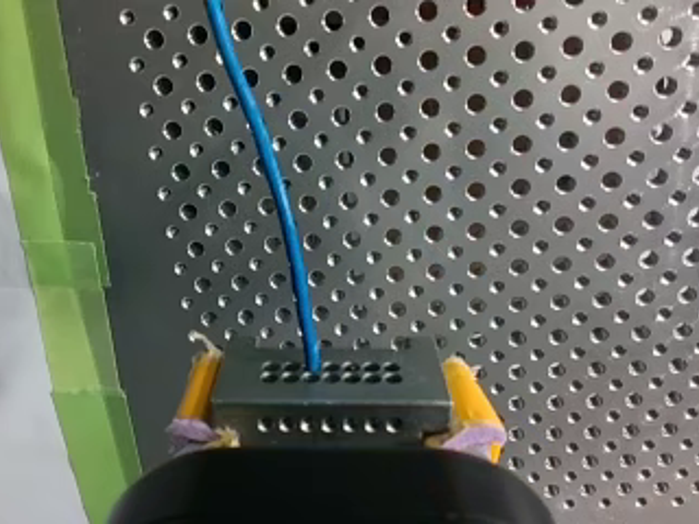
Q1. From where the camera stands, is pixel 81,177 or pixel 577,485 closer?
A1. pixel 81,177

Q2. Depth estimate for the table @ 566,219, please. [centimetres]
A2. 32 cm

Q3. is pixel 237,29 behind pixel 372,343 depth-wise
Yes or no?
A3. no

